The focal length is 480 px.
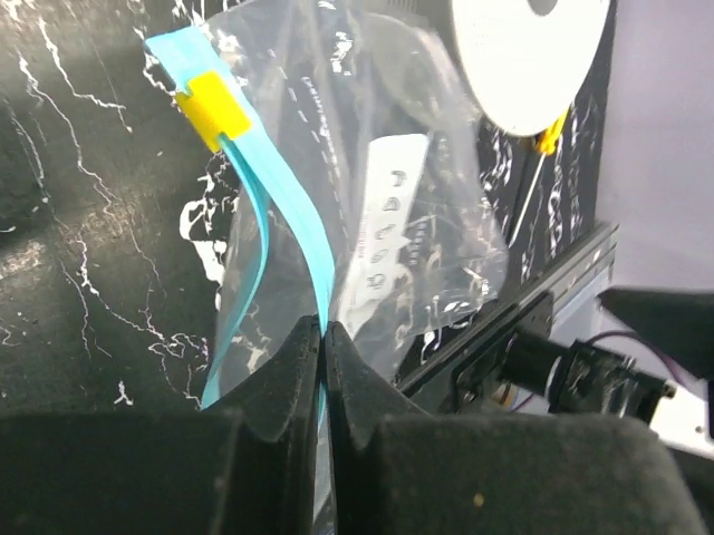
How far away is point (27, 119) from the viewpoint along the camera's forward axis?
0.184 metres

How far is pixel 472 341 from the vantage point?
0.491 m

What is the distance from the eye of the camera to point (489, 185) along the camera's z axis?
444mm

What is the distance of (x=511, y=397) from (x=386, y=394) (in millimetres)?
532

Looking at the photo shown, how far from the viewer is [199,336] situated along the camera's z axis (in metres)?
0.266

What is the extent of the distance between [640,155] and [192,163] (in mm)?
606

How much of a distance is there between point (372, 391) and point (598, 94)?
0.584m

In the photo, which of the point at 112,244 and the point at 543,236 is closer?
the point at 112,244

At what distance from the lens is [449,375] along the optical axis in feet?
1.546

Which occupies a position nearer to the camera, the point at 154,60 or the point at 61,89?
the point at 61,89

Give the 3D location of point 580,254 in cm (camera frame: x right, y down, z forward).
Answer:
(28.8, -1.6, 63.8)

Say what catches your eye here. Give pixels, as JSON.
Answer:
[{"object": "yellow slider", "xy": [213, 109]}, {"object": "zipper", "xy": [305, 221]}]

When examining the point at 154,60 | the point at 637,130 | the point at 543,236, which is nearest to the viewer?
the point at 154,60

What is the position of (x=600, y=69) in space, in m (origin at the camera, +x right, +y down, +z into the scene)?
(0.270, -0.220, 0.549)

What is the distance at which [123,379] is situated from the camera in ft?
0.789

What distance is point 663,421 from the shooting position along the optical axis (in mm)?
432

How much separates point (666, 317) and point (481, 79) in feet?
0.532

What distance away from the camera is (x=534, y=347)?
0.516 m
